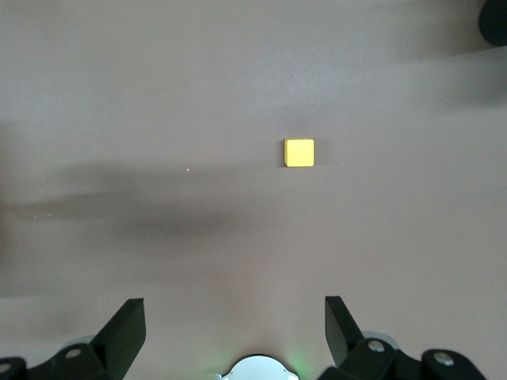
Operator: Which vertical adjustment, up or down in the camera picture, aims the jaws straight at the yellow block @ column 298, row 150?
Robot: Up.
Operator: In the direction the gripper is pointing, how far off is the yellow block @ column 298, row 150?
Robot: 16.3 inches.
Operator: left shift needed to align gripper with the yellow block @ column 298, row 150? Write 1 for yes and 0 for no.
Robot: 0
